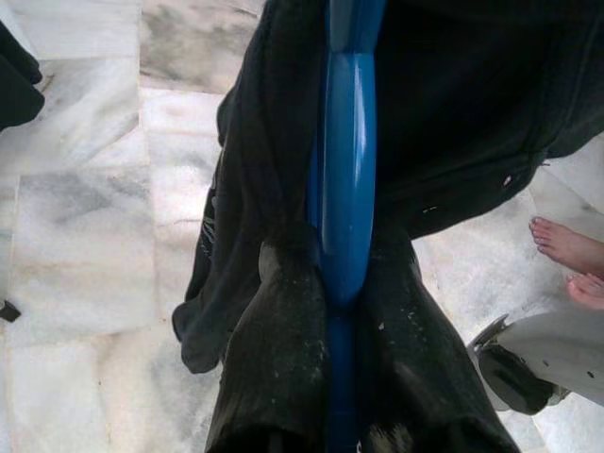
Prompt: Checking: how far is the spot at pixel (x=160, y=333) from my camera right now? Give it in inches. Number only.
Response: 28.5

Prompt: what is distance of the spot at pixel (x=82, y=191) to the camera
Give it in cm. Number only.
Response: 80.2

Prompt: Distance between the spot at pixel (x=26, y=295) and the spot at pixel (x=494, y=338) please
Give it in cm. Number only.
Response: 79.0

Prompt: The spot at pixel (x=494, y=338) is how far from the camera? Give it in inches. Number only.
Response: 15.7

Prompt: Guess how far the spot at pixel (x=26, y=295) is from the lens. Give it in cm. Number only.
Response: 71.4

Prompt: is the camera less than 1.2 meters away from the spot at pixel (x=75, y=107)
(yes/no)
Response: Yes

